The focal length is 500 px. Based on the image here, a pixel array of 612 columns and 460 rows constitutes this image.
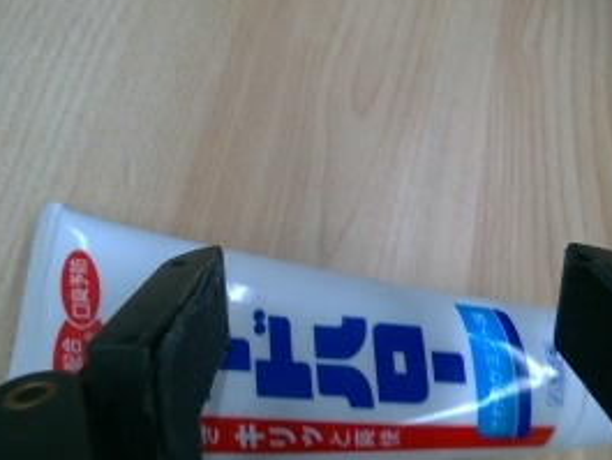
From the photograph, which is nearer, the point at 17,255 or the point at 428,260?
the point at 17,255

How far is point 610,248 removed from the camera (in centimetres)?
18.2

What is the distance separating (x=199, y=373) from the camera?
0.253 feet

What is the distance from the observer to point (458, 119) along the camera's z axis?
171 millimetres

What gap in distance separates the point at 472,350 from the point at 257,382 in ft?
0.160

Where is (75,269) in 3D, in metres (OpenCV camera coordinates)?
(-0.048, 0.008, 0.109)

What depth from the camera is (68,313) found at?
10.6 cm

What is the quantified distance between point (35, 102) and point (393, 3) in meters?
0.116

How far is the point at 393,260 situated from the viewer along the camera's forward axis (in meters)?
0.151

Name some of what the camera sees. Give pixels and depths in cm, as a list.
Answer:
- tube [324,364]: 10.8 cm

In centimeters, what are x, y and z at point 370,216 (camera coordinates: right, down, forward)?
(2.0, -0.4, 15.2)

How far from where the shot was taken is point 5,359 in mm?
115

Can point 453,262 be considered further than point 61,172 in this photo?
Yes

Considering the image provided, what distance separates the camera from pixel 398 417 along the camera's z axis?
4.22 inches

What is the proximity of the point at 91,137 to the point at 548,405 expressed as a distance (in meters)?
0.130

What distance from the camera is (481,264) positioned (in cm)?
16.1

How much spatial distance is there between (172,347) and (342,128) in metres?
0.104

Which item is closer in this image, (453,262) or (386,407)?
(386,407)
